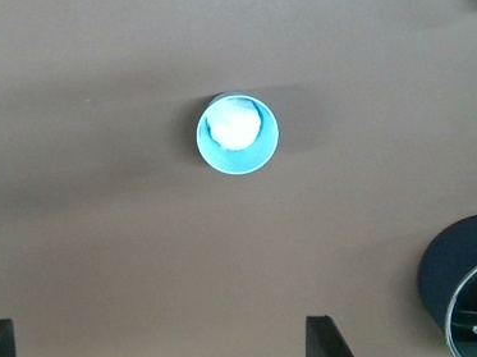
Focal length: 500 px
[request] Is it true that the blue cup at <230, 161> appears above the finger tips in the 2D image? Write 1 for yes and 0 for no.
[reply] 1
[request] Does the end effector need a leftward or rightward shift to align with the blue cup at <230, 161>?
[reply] right
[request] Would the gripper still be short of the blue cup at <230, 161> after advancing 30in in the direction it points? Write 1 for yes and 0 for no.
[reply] 0
